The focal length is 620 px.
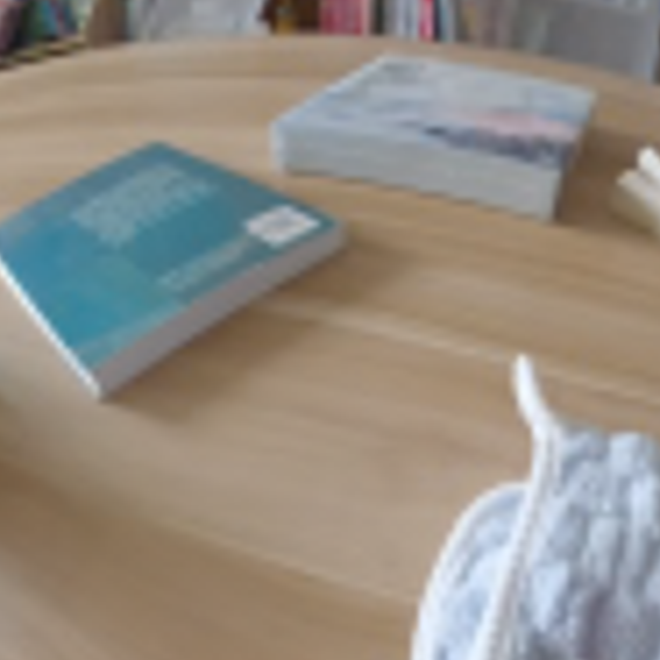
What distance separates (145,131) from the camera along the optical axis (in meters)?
0.600

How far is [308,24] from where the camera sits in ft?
6.141

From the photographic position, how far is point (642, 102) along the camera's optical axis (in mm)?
639

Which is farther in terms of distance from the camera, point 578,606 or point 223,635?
point 223,635

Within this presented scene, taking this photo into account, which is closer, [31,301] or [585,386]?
[585,386]

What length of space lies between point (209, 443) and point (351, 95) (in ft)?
1.111

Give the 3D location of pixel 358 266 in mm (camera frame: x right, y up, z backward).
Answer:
(16, 38, -370)

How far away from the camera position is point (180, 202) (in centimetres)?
41.6

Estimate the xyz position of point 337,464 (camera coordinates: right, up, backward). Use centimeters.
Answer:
(0.2, -5.6, -25.7)

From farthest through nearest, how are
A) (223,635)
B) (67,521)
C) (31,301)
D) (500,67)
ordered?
1. (500,67)
2. (31,301)
3. (67,521)
4. (223,635)

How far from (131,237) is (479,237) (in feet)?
0.730

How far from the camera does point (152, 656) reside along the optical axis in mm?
196

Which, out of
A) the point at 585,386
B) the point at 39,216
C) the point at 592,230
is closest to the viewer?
the point at 585,386

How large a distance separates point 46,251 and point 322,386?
9.15 inches

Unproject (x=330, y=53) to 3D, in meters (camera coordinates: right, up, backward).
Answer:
(-0.019, 0.373, -0.775)

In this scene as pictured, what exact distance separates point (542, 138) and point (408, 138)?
0.318 ft

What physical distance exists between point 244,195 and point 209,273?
9.1 cm

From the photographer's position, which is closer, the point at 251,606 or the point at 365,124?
the point at 251,606

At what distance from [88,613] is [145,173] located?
344 mm

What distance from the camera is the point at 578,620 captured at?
158 mm

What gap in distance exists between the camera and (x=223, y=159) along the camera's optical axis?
0.513 meters

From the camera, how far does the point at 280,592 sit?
21.3 cm

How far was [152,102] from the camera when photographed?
67.7 cm
